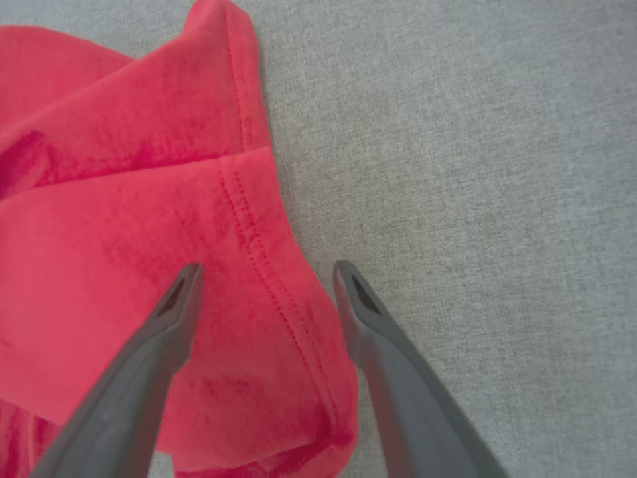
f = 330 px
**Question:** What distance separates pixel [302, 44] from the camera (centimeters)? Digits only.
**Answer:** 15.5

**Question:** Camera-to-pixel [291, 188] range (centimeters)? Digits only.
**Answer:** 14.5

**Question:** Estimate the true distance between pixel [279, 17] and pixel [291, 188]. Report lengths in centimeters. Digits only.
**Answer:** 8.5

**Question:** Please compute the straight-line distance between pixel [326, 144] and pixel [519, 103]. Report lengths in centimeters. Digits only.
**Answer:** 7.6

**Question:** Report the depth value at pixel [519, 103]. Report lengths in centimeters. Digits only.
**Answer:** 13.8

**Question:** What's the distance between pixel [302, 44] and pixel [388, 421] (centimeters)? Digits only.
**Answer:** 15.7

